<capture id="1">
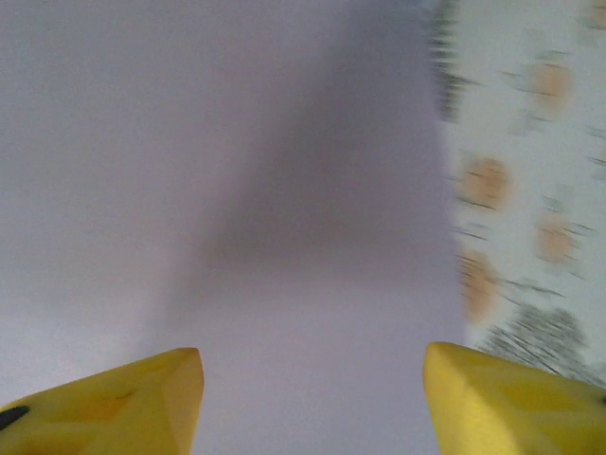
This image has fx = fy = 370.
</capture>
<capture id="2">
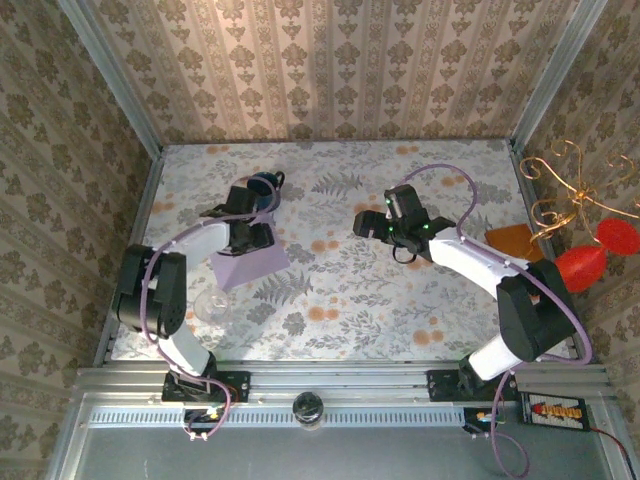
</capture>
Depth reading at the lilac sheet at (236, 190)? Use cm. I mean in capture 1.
11.9cm.
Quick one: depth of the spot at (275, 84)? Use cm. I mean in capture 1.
11.7cm.
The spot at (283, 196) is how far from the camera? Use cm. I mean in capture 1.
12.2cm.
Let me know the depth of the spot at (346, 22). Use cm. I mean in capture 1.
11.9cm.
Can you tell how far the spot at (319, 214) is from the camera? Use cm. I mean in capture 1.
12.4cm.
